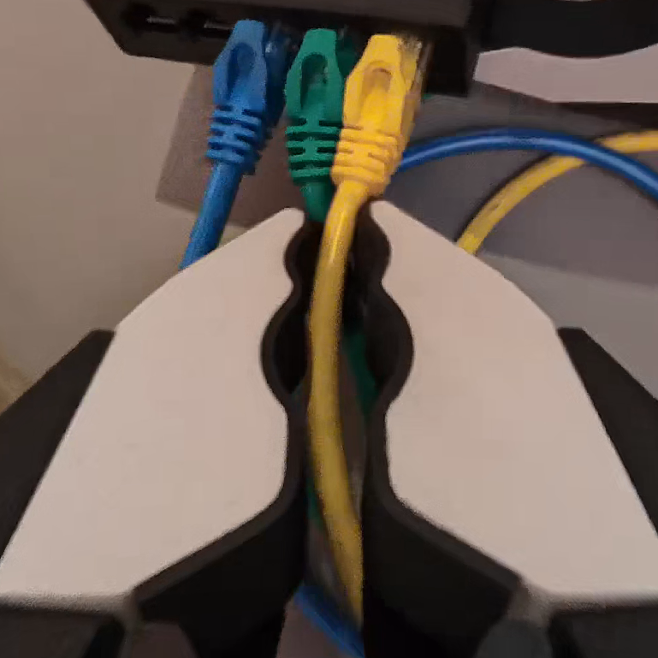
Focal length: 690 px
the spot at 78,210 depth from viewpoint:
0.200 m
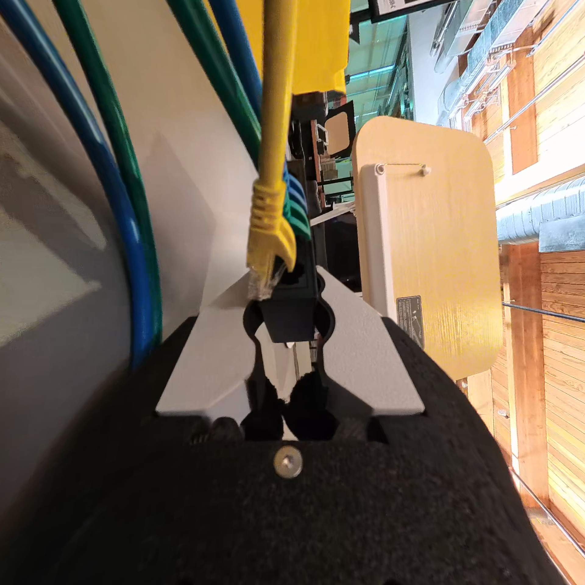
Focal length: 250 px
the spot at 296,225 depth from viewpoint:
0.089 m
